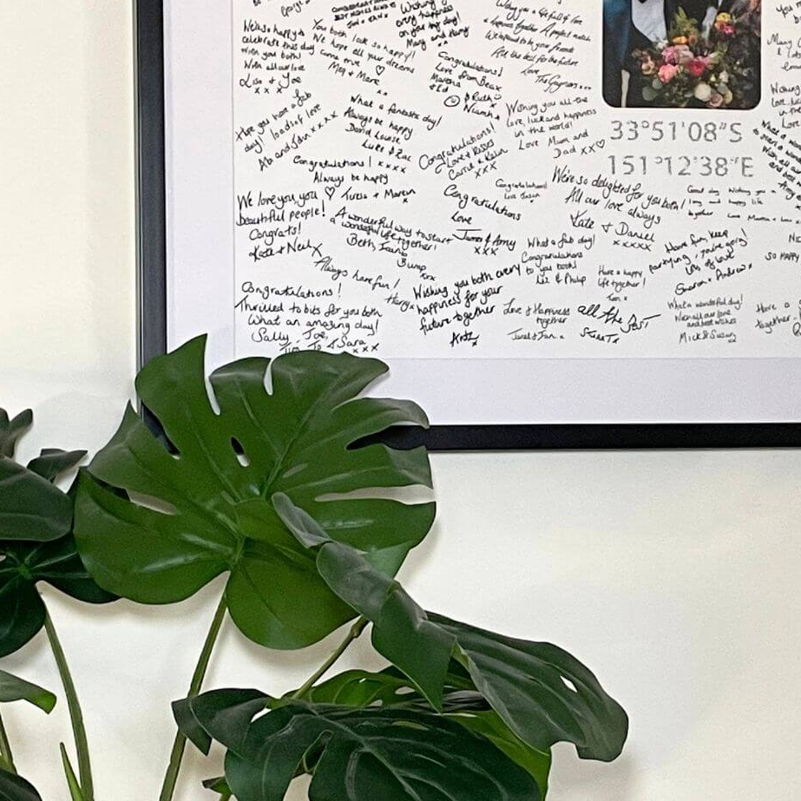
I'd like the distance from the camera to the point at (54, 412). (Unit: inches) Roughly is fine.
41 inches
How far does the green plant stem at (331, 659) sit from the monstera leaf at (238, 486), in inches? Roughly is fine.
4 inches
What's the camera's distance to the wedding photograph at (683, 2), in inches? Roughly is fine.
42 inches
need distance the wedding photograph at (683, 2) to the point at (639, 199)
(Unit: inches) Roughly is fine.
4 inches
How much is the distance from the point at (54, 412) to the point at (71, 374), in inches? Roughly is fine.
1 inch
